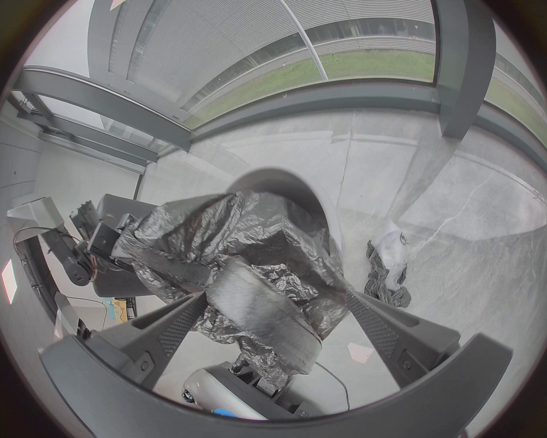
Going by depth from the camera, is the spot at (184, 158) the nearer one relative to the spot at (259, 168)? Answer: no
Depth reading at the spot at (359, 332), in metres? Answer in a sentence. Answer: From the lens, the spot at (359, 332) is about 0.271 meters away.
Next, the distance between the spot at (359, 332) and the spot at (375, 216). Give it in metres. Answer in a sentence. Answer: A straight line from the spot at (359, 332) to the spot at (375, 216) would be 0.286 meters long.
